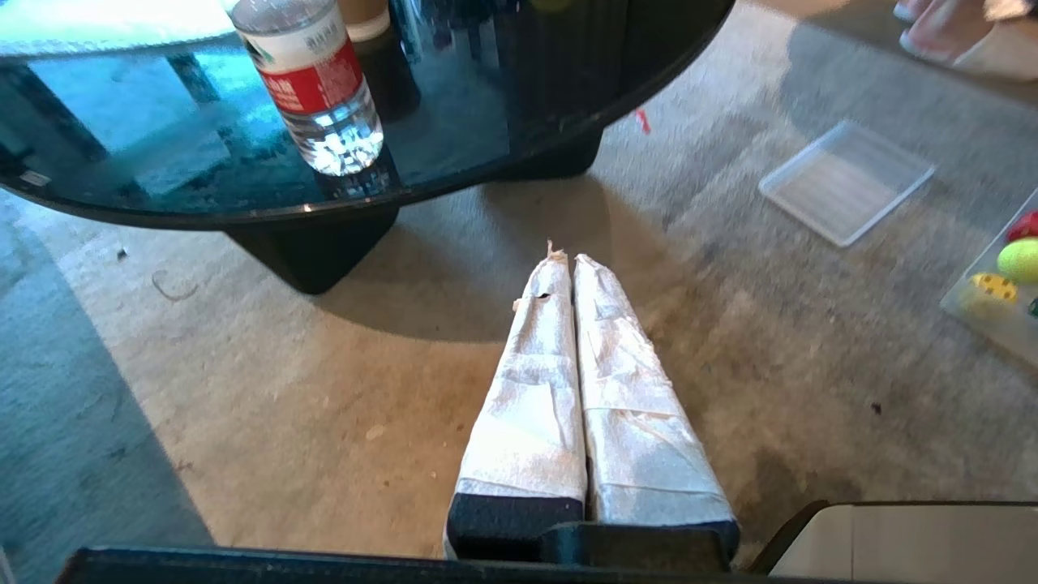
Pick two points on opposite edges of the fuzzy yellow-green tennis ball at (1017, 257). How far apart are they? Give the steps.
Physical size ~ 6.3 cm
Endpoints: (1017, 240), (1017, 281)
Apparent size = 281 - 240 = 41 px
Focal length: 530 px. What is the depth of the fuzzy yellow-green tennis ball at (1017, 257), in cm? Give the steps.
Depth = focal length * physical size / apparent size = 530 * 6.3 / 41 = 81.4 cm
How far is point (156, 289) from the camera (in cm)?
91.3
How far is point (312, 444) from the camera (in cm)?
74.7
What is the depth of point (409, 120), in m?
0.439
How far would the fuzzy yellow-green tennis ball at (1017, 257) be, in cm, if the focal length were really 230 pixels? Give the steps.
Depth = focal length * physical size / apparent size = 230 * 6.3 / 41 = 35.3 cm
